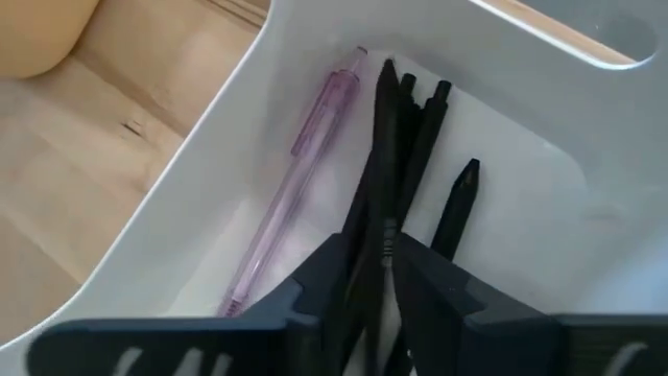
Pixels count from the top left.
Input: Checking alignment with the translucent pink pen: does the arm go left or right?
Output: It's left for the translucent pink pen.
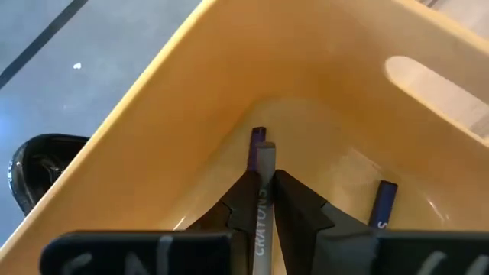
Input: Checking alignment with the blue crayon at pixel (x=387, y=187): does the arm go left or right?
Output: It's right for the blue crayon at pixel (x=387, y=187).
